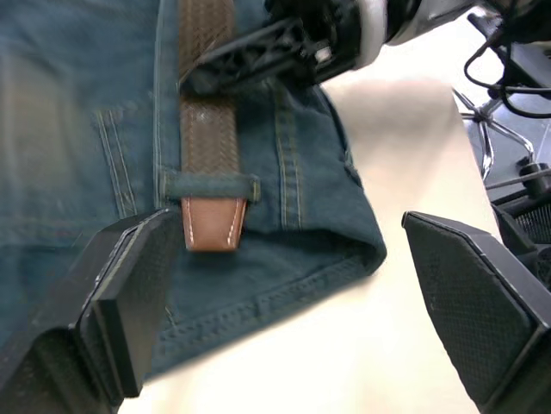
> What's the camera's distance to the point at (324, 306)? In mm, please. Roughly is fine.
200 mm
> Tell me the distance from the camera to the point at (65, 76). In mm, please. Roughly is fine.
219 mm
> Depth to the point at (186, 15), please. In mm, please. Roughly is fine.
207 mm
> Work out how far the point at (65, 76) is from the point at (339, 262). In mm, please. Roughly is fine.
212 mm
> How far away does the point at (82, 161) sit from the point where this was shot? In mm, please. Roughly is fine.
204 mm
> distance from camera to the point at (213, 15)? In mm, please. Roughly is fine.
205 mm
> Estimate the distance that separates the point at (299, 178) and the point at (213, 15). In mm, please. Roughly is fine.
111 mm
